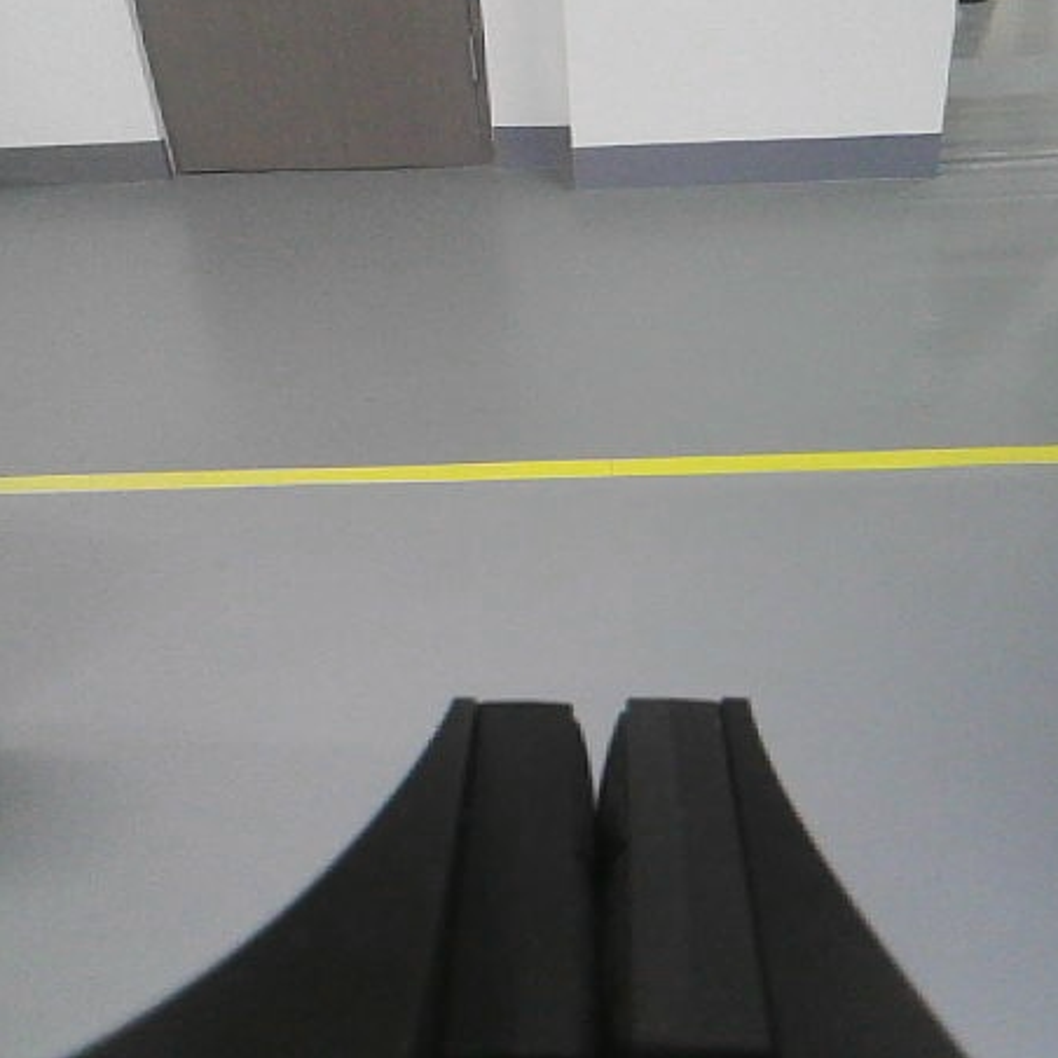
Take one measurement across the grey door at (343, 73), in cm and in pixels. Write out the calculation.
Real span ≈ 92.4 cm
Endpoints: (150, 73), (485, 73)
Apparent span = 485 − 150 = 335 px
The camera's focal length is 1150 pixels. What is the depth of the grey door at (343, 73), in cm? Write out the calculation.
Distance from the camera = focal length × real span ÷ apparent span = 1150 × 92.4 ÷ 335 = 317.2 cm
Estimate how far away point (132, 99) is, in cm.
323.6
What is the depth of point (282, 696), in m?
1.445
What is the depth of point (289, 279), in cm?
263.2
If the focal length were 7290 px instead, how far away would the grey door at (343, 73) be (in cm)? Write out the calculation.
Distance from the camera = focal length × real span ÷ apparent span = 7290 × 92.4 ÷ 335 = 2010.7 cm
